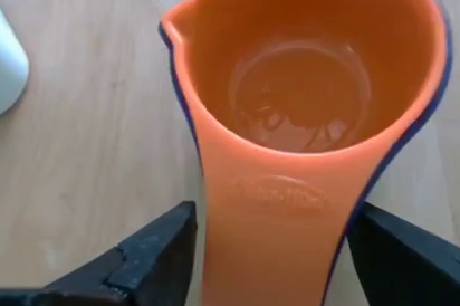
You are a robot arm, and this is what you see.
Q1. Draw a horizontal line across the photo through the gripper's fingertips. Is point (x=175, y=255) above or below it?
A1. below

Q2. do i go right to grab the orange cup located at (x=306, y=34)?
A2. yes

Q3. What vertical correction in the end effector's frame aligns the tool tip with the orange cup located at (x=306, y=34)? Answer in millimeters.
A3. up by 49

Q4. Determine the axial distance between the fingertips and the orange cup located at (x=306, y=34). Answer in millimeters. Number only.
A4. 55

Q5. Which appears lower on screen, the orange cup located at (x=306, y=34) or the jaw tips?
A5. the jaw tips

